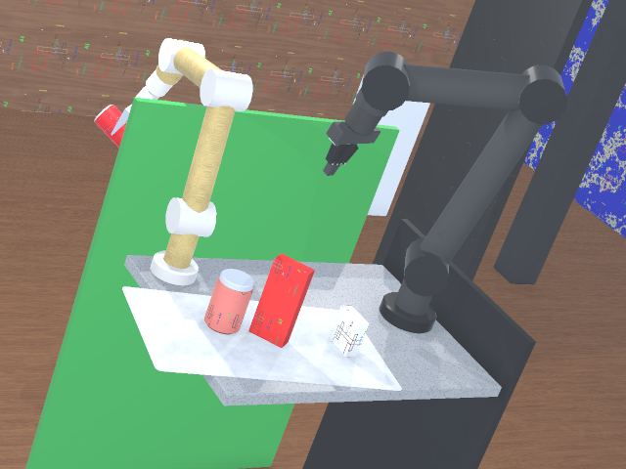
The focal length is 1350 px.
lens-to-box at x=348, y=330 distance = 9.7 feet
the jar at x=229, y=301 depth estimate = 9.3 feet
lens-to-point at x=531, y=133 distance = 9.8 feet
